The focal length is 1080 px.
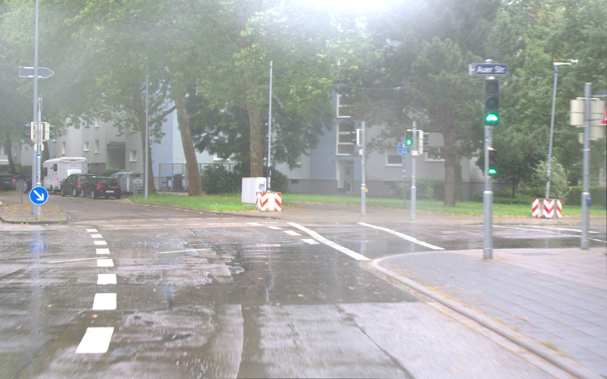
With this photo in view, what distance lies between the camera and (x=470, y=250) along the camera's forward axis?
855 inches

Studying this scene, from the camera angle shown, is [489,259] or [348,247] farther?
[348,247]

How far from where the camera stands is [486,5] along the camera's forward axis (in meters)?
46.4

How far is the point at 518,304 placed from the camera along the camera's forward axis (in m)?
12.6

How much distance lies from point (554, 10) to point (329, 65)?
26006mm

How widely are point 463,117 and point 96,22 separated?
1750 cm

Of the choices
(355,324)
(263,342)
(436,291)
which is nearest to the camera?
(263,342)

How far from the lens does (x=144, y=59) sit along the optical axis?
4524 centimetres

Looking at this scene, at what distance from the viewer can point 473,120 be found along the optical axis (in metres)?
43.4

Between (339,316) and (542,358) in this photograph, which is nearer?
(542,358)

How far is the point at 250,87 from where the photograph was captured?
50482mm

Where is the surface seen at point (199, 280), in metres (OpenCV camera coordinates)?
(-1.43, 1.33, 15.27)

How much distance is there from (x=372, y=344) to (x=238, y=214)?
3097 cm

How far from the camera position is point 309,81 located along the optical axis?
44.3 m

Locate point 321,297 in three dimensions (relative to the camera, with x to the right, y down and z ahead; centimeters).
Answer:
(24, 134, 1298)

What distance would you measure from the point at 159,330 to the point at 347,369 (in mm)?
2802

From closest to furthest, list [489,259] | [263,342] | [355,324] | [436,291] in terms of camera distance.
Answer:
[263,342] → [355,324] → [436,291] → [489,259]

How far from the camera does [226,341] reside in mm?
9878

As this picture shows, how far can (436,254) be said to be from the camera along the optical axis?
20.6 metres

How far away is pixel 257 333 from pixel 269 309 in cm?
173

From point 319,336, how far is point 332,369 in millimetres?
1724

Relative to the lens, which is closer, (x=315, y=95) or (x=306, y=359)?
(x=306, y=359)

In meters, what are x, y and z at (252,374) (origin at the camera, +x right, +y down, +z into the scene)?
(-0.37, 1.44, 8.29)
